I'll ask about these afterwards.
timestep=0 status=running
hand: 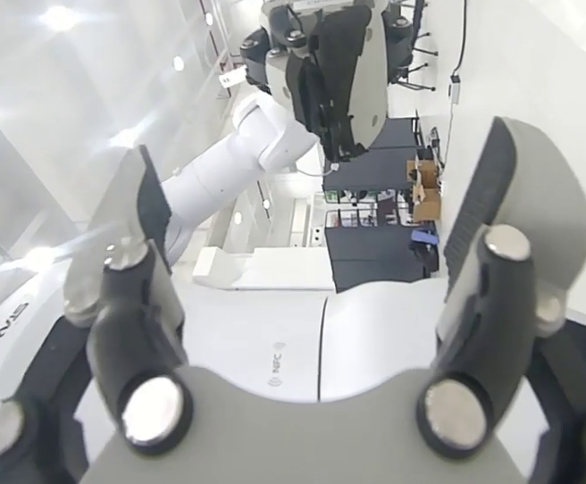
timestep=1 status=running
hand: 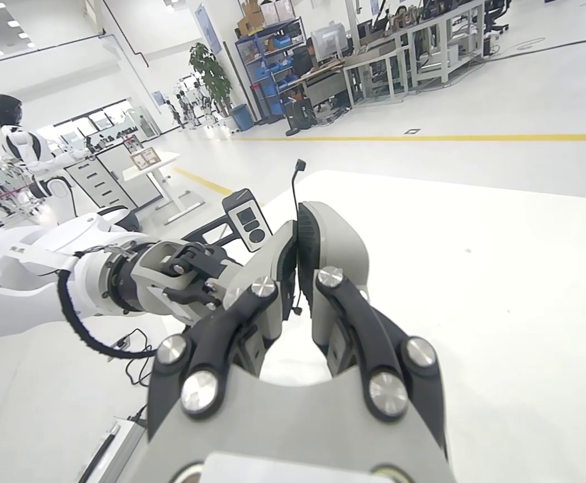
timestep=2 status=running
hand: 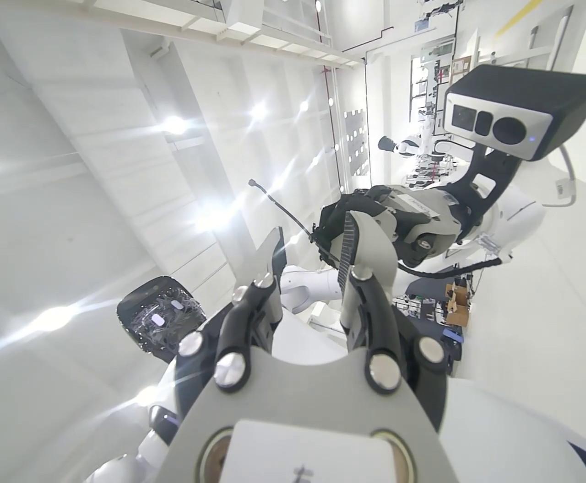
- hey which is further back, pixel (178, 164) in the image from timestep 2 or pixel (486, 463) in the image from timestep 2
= pixel (178, 164) in the image from timestep 2
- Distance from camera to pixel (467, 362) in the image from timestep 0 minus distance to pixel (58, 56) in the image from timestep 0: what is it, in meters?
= -4.552
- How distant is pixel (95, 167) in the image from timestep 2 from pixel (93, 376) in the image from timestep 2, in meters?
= 3.439
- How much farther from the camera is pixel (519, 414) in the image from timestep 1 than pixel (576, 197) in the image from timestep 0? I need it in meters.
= 0.161
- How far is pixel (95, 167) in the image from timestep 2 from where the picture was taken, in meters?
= 3.261
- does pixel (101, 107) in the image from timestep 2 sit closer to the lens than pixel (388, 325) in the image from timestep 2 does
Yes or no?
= No
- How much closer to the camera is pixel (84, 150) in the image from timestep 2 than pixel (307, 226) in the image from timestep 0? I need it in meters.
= 3.435
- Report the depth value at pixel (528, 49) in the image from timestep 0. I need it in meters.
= 1.834
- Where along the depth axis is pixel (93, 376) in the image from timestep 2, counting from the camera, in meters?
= 3.379
